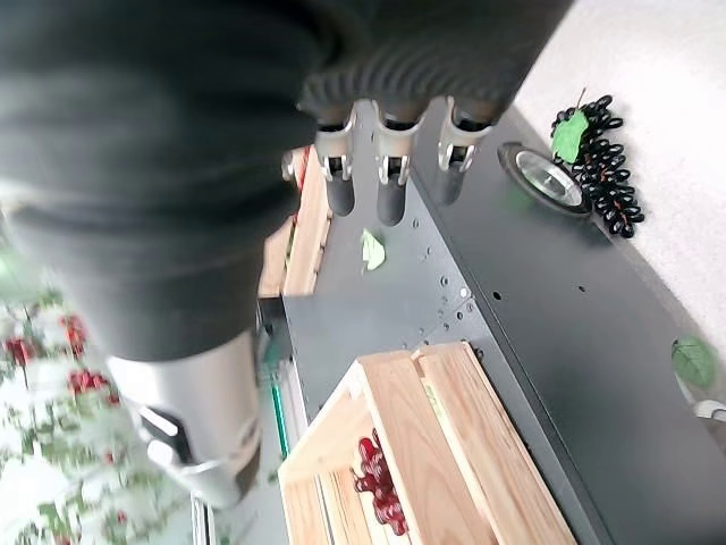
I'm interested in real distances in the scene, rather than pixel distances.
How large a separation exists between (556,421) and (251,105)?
358mm

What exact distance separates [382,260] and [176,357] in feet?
1.55

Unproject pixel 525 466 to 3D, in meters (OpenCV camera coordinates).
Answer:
(0.152, 0.149, 0.304)

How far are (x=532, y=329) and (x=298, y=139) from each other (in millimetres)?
376

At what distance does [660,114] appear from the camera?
23.63 inches

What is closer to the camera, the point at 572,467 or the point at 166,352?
the point at 166,352

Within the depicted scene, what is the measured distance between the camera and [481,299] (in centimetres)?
36.8

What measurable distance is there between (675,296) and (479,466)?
0.54m

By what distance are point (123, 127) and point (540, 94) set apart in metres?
1.00

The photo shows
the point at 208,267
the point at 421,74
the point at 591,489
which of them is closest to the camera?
the point at 208,267

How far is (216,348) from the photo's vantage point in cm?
6.5

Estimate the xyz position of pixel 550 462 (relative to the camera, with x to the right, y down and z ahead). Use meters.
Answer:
(0.170, 0.143, 0.298)

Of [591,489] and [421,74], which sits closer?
[421,74]

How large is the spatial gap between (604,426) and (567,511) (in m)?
0.09

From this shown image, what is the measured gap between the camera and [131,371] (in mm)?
65

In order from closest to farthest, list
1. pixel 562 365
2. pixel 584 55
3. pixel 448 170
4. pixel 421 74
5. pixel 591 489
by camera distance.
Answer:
1. pixel 421 74
2. pixel 448 170
3. pixel 591 489
4. pixel 562 365
5. pixel 584 55

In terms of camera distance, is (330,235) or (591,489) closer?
(591,489)

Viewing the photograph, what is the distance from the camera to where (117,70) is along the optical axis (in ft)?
0.14

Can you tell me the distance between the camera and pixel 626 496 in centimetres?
29.6

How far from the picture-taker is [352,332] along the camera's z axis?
62.0cm

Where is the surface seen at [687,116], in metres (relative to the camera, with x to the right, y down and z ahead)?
(0.545, -0.276, 0.564)

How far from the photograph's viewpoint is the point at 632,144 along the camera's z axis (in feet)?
2.11

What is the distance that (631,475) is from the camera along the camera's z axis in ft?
1.03
